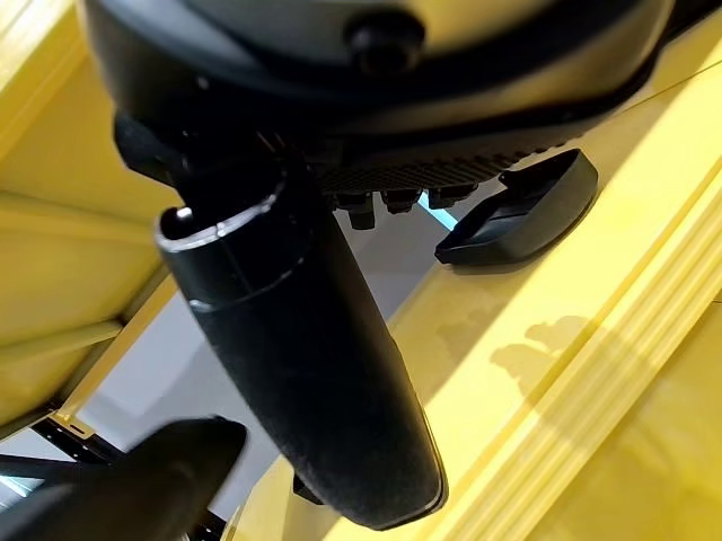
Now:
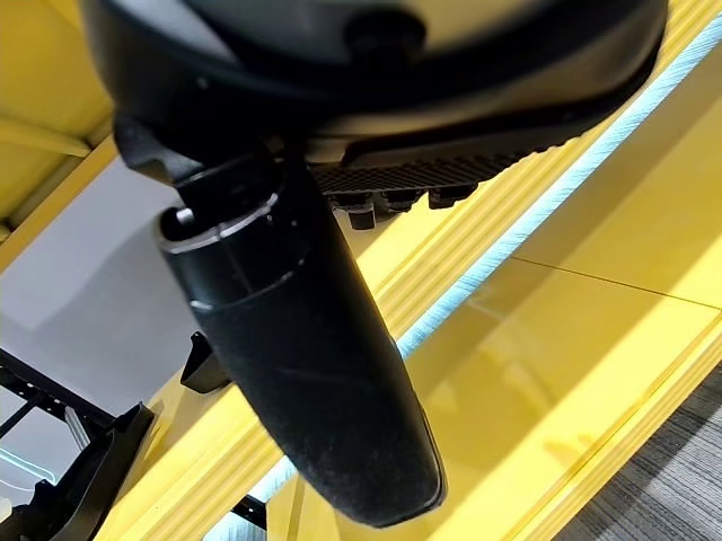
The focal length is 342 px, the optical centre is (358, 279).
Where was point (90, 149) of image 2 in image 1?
hidden
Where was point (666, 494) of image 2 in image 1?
out of view
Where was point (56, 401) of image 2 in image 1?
hidden
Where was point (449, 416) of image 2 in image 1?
[640, 521]
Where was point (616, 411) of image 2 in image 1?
out of view
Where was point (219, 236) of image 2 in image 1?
on the gripper
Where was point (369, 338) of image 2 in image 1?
on the gripper
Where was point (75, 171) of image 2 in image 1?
hidden
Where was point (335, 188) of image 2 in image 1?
on the gripper
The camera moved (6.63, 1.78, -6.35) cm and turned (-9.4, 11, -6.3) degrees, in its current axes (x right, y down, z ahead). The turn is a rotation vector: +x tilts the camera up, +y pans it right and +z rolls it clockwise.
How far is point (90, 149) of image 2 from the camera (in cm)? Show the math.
In image 1: hidden, so can't triangulate
Depth by eye ≈ 55.8 cm
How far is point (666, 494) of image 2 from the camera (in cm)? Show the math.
In image 1: out of view, so can't triangulate
Depth by eye ≈ 47.9 cm
